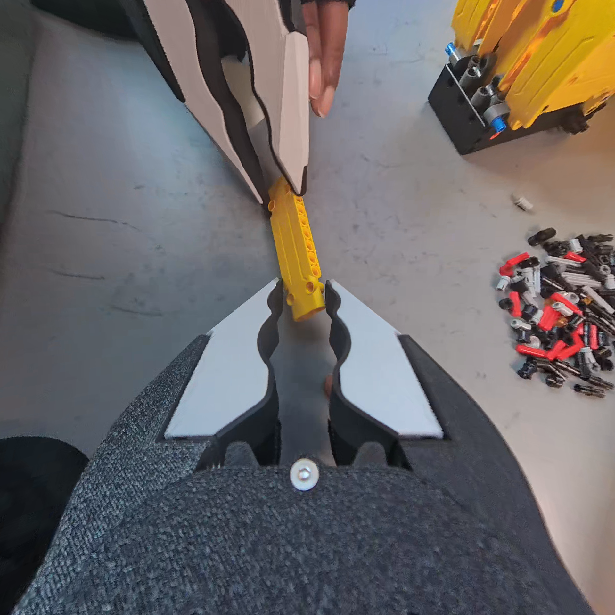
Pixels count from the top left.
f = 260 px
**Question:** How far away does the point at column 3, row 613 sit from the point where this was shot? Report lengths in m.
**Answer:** 0.101

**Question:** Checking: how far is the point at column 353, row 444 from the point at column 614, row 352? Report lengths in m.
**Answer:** 0.210

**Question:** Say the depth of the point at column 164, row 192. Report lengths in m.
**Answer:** 0.168

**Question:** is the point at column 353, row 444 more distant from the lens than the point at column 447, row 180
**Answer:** No.

